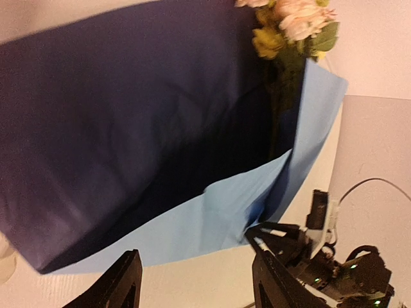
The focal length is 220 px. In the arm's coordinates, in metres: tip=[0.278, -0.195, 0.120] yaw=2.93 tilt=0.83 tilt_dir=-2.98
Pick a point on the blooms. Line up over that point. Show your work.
Blooms: pixel (292, 26)
Spot straight below the gripper: (104, 193)
Gap right in the picture ≈ 0.206 m
Gap up in the picture ≈ 0.182 m
Picture right, in the arm's axes = (cos(yaw), sin(yaw)) = (cos(2.93), sin(2.93)) = (-0.978, 0.210)
Picture up, in the arm's axes = (-sin(yaw), cos(yaw)) = (-0.210, -0.978)
Move = gap right × picture right + gap up × picture up = 0.206 × (-0.978, 0.210) + 0.182 × (-0.210, -0.978) = (-0.240, -0.135) m
Target = tip + move = (0.278, -0.195) + (-0.240, -0.135) = (0.038, -0.330) m
Distance to move = √((-0.240)² + (-0.135)²) = 0.275 m
Already lined up (within 0.02 m)? 0.275 ≥ 0.02, so no
